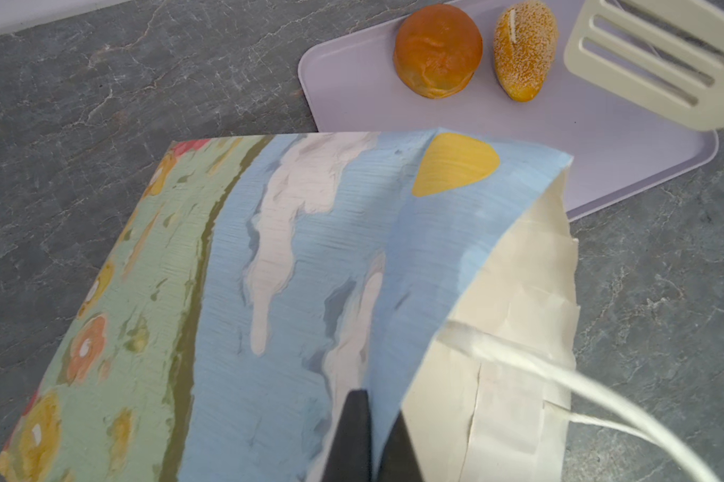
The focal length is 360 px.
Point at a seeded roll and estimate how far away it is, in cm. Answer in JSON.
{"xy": [524, 51], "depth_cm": 35.9}
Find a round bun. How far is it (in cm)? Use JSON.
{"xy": [435, 51], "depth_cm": 35.8}
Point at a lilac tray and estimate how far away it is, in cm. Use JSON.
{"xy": [621, 153], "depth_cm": 36.9}
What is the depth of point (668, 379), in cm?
30.5
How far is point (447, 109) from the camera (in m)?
0.385
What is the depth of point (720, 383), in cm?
30.4
